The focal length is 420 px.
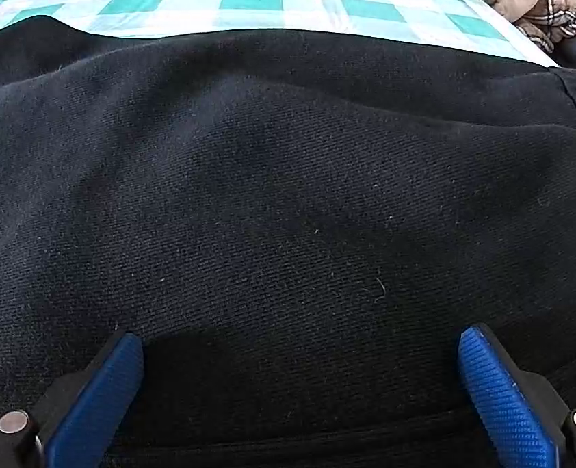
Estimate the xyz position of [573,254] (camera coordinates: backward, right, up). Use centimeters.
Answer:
(-12.8, 10.3, -0.8)

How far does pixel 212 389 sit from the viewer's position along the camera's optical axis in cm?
10.5

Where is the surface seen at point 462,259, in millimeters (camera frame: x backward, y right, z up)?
(-128, 56, -9)

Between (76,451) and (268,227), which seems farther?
(268,227)

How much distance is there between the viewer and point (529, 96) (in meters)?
0.18

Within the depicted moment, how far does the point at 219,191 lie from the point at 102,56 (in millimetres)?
112

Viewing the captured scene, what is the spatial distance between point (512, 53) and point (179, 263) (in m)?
0.36

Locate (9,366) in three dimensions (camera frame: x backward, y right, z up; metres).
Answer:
(-0.104, -0.085, -0.041)

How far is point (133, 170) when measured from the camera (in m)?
0.15

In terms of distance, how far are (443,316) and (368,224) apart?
0.04 metres

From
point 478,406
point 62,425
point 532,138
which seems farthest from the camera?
point 532,138

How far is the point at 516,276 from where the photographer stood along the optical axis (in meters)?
0.12

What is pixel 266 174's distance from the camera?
0.485 feet

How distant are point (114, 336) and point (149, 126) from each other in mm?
95

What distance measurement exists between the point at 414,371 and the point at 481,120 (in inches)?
4.84

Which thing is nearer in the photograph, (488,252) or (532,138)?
(488,252)

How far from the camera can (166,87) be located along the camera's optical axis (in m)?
0.18

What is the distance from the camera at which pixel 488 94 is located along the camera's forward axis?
18.4 cm

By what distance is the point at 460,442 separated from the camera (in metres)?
0.10

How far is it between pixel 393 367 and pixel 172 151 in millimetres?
110

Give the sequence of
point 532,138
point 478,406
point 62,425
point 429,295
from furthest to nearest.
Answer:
point 532,138 > point 429,295 > point 478,406 > point 62,425

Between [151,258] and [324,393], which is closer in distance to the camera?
[324,393]

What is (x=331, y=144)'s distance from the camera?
15.6cm
